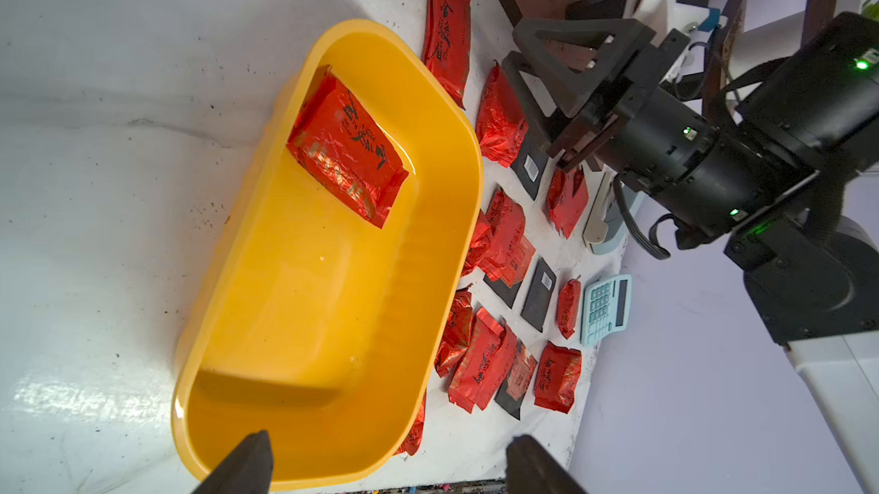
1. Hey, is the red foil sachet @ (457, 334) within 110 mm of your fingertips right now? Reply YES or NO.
NO.
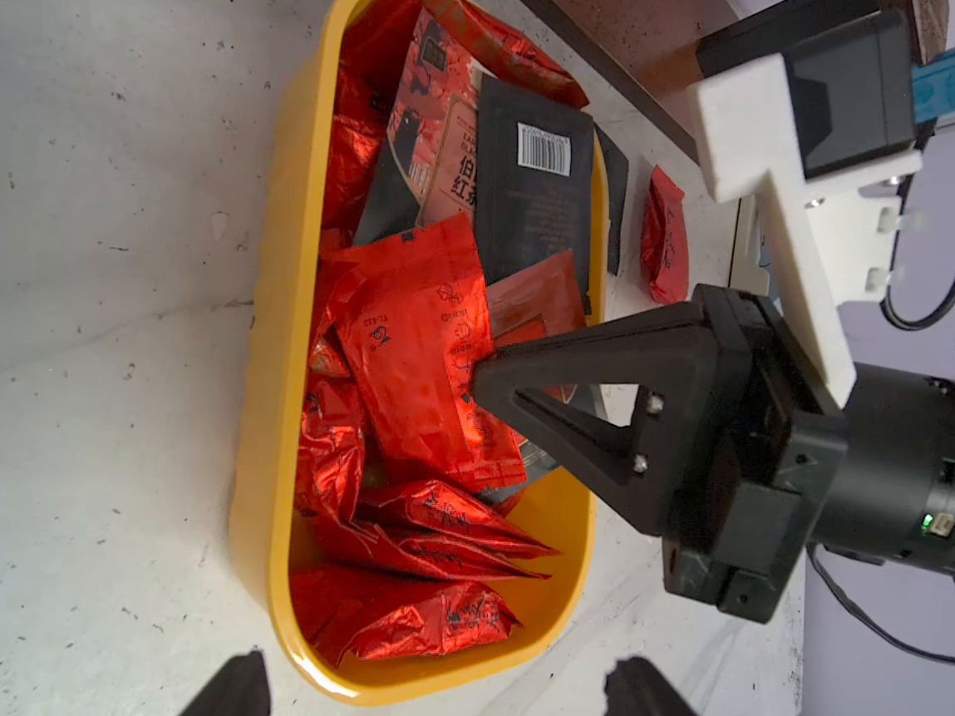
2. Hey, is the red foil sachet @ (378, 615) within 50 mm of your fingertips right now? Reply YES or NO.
NO.
